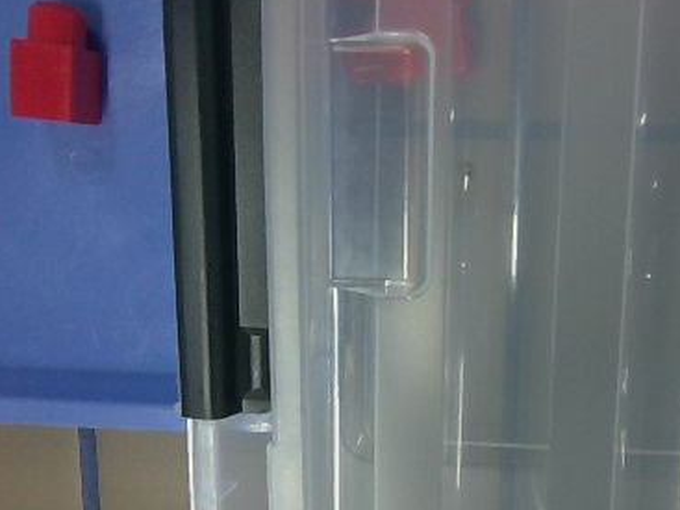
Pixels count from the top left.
<question>In top-left-origin pixel coordinates, would checking whether the y of the red block at 56,75 is below the y of the lid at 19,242 numerically return true?
(1) yes (2) no</question>
<answer>1</answer>
<question>Sorting the lid and the red block at 56,75 by pixel row counted from the top, smallest first, which ends up first in the list: the lid or the red block at 56,75?
(1) the lid (2) the red block</question>
<answer>2</answer>
